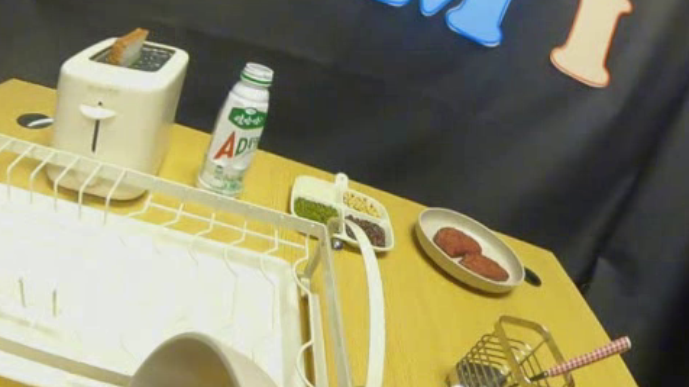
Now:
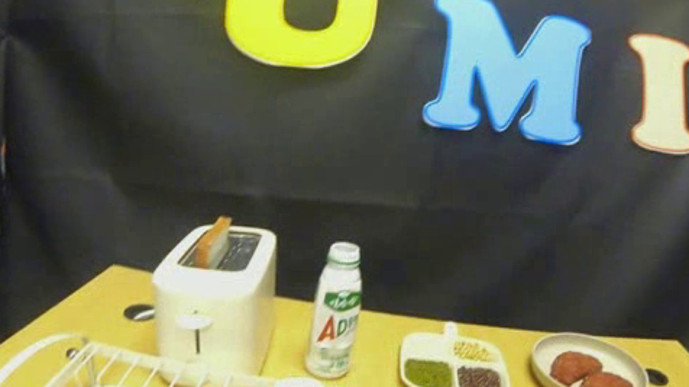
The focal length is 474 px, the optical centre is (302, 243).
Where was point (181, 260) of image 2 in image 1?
[93, 57]
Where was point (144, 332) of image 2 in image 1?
[37, 136]
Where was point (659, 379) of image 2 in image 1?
[533, 279]
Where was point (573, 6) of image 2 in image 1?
out of view
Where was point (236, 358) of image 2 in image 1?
[132, 159]
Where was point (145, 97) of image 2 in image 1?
out of view
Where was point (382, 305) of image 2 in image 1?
[278, 149]
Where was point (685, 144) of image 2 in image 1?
[598, 78]
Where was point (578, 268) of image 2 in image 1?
[467, 161]
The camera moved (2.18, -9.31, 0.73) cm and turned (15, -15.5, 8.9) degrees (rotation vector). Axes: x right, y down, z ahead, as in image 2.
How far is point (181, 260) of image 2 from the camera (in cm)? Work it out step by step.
Match in image 1: (93, 57)
Lens distortion: too large to triangulate
Depth ≈ 53.5 cm
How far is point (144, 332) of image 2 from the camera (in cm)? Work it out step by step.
Match in image 1: (37, 136)
Lens distortion: too large to triangulate
Depth ≈ 63.6 cm
